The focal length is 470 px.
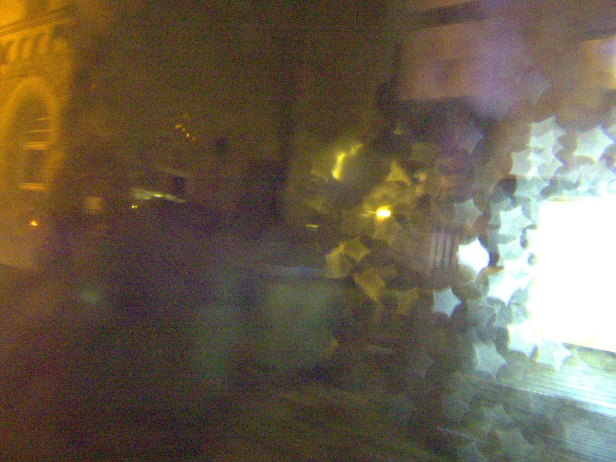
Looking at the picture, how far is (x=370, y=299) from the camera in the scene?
48.5 ft

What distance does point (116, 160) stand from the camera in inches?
448

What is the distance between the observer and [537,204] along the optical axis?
30.4ft

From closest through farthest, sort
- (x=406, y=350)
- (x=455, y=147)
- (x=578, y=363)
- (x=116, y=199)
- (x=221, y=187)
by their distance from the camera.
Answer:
(x=455, y=147), (x=406, y=350), (x=578, y=363), (x=116, y=199), (x=221, y=187)

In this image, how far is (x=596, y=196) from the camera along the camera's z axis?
845cm

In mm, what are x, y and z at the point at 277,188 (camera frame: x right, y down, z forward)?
(-908, -1286, 15298)

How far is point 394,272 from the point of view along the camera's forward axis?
1632cm

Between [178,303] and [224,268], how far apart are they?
477mm

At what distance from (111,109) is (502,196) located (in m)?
8.80

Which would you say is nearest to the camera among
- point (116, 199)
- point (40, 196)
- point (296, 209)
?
point (40, 196)

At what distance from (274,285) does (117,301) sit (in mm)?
1637

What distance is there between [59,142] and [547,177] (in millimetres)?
10167

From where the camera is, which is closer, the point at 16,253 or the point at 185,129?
the point at 16,253

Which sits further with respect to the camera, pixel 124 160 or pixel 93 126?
pixel 124 160

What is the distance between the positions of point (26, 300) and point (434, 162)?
22.9 feet

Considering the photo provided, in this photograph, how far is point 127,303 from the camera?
10.4 ft

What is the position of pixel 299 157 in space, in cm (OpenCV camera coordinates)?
(-23, -230, 1583)

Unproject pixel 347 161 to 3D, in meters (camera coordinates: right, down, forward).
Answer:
(1.53, -2.52, 18.15)

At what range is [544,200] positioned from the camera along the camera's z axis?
922 cm

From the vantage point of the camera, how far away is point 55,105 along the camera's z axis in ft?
35.7

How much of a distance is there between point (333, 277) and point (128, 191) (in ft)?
25.1

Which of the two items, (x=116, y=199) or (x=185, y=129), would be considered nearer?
(x=116, y=199)

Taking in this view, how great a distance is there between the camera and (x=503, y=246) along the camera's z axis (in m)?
9.58
